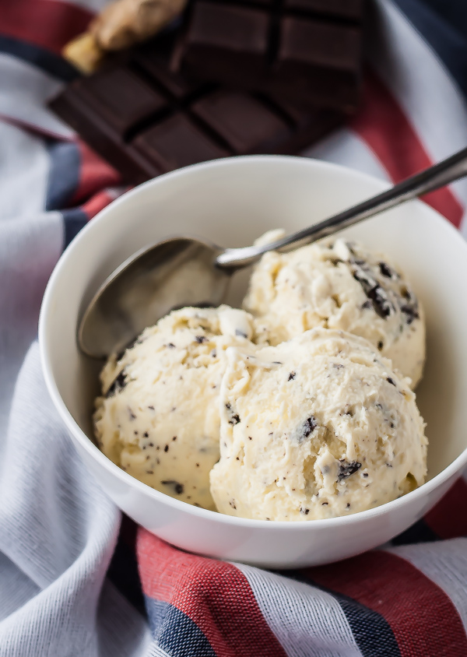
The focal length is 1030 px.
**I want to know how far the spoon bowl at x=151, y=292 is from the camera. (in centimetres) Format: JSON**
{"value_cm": 28.3}

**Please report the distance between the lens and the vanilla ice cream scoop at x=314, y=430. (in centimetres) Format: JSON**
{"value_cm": 24.2}

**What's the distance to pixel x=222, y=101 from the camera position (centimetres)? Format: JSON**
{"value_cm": 36.5}

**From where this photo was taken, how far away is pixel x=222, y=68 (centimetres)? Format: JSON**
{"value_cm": 36.8}

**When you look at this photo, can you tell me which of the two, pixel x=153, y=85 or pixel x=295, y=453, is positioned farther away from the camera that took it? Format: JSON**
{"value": "pixel x=153, y=85"}

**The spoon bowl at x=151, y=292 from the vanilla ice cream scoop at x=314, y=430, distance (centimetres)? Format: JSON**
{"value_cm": 6.8}

